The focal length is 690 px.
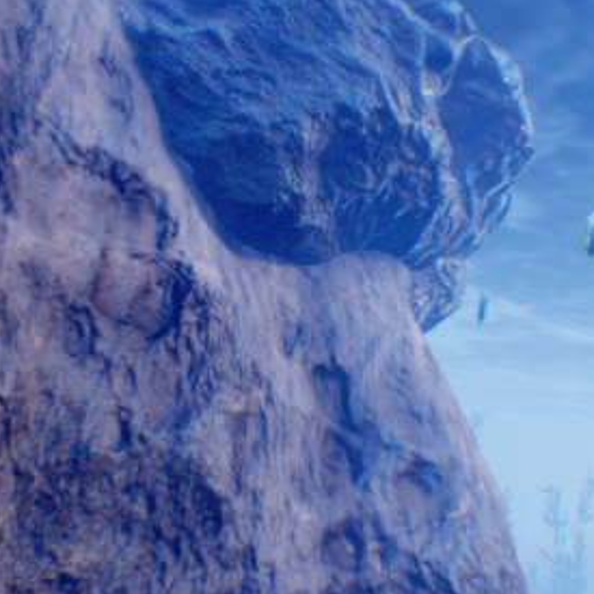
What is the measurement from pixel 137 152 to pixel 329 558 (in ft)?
12.0

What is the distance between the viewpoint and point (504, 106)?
29.5ft

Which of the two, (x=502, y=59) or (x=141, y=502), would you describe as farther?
(x=502, y=59)

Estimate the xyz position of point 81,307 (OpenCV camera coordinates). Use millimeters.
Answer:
(-1450, 71, 4586)

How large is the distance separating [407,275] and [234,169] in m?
3.48

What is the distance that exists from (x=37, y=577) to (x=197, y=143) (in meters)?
3.86

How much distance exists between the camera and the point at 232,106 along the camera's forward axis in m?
6.40

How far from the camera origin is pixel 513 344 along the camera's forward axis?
1259 inches

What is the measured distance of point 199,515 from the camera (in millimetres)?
4891

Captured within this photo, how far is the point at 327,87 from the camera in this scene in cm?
672

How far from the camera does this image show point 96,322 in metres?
4.64

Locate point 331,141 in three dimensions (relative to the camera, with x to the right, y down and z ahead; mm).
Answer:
(328, -1507, 6716)

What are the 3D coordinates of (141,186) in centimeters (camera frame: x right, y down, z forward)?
(-122, -87, 539)

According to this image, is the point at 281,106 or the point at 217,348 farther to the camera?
the point at 281,106

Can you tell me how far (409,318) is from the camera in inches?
321

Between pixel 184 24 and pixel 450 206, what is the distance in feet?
12.8

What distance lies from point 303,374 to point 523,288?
17.9m

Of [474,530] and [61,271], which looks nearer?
[61,271]

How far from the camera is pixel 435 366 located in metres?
7.85

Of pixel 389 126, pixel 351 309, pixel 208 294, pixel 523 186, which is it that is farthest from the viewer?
pixel 523 186

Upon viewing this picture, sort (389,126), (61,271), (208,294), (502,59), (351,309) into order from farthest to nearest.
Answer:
(502,59)
(351,309)
(389,126)
(208,294)
(61,271)

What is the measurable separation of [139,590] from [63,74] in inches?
150

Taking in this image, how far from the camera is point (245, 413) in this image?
555 centimetres
